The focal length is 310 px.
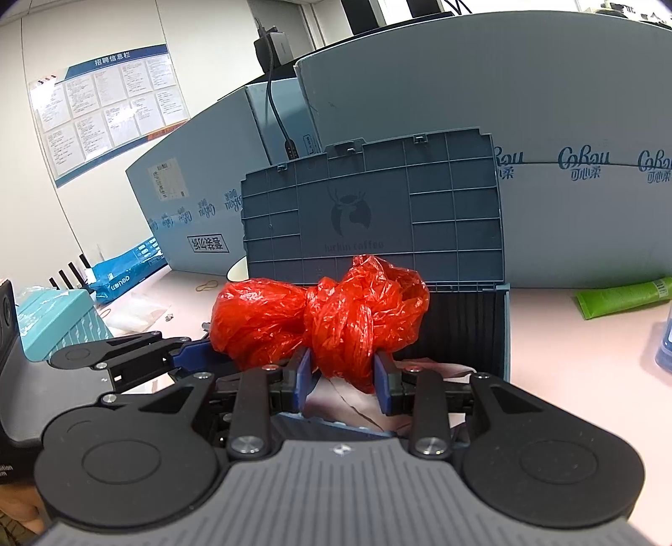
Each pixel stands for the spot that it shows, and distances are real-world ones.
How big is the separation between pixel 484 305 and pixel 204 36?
309.3 cm

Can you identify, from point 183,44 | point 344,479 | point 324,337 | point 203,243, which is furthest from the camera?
point 183,44

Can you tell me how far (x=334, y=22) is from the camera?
10.360 feet

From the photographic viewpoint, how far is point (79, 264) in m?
1.402

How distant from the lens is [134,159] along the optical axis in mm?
1715

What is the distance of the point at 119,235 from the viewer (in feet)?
5.581

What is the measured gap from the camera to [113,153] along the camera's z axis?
5.126ft

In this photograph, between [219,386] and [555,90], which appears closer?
[219,386]

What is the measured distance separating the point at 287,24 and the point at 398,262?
4198 mm

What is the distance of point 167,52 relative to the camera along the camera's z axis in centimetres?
171.5

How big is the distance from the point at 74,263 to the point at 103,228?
0.311m

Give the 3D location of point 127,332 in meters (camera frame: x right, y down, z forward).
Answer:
(-0.396, 0.101, 0.479)

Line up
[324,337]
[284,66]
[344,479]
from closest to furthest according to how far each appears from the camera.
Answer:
1. [344,479]
2. [324,337]
3. [284,66]

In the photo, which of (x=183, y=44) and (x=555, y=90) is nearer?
(x=555, y=90)

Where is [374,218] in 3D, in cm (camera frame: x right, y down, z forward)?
(2.3, -4.2, 21.3)

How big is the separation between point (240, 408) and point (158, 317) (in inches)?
20.51

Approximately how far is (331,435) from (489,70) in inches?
11.24

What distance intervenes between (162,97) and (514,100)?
2.496m

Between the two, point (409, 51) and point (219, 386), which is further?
point (409, 51)

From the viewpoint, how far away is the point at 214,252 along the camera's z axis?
53.8cm

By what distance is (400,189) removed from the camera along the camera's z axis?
7.92 inches

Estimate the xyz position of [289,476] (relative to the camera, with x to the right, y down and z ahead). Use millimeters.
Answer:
(-9, 36, 48)

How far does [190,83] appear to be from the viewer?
196.7 centimetres
